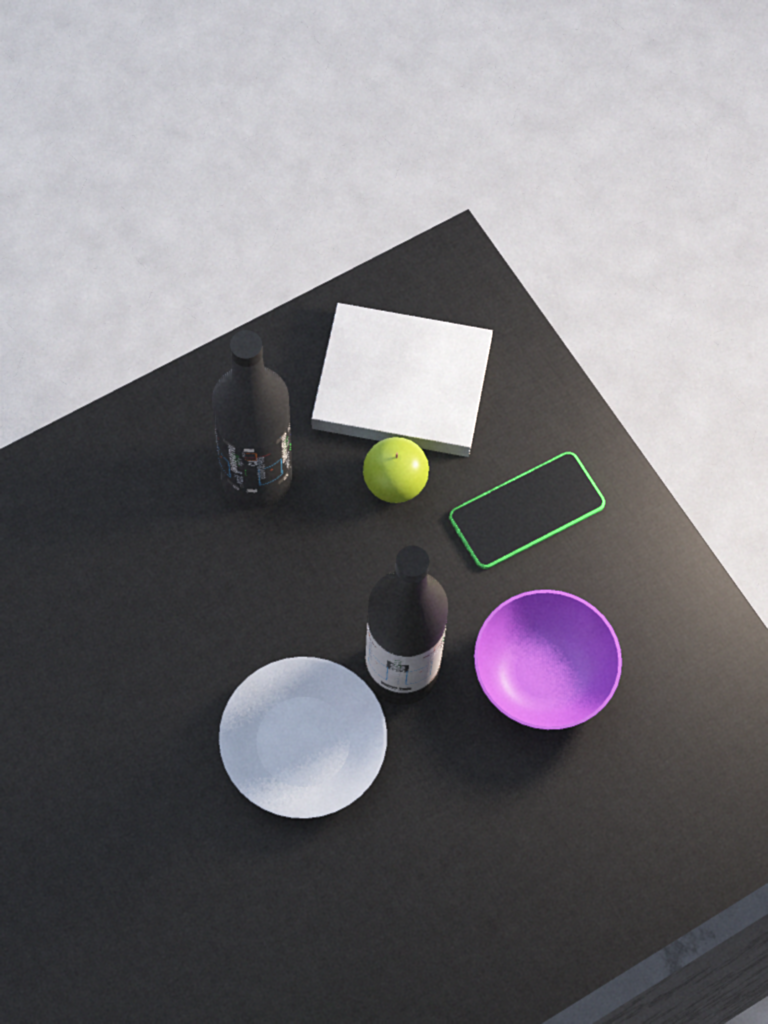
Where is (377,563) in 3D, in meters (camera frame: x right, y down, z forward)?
(-0.007, 0.054, 2.170)

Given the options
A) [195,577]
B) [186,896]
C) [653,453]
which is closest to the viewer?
[186,896]

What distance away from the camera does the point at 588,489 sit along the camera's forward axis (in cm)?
220.1

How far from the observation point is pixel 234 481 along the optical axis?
2.14 metres

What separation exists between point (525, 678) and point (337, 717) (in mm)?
198

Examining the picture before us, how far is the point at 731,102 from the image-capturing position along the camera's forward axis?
3.36 metres

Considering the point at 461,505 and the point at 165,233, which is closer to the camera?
the point at 461,505

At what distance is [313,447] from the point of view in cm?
222.1

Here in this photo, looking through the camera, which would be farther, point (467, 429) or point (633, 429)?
point (633, 429)

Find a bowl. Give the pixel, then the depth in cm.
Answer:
(548,659), 212.8 cm

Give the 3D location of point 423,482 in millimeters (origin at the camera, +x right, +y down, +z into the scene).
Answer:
(42, -31, 2166)

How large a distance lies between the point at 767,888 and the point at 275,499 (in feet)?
2.49

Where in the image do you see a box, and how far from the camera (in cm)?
[402, 379], 222.7 cm

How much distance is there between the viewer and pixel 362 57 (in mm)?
3382

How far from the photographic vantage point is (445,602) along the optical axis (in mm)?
1949

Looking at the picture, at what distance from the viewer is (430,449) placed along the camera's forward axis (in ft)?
7.29

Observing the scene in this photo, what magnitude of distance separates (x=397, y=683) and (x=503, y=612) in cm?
14.5

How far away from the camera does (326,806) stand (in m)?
2.05

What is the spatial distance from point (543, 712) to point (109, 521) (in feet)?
1.64
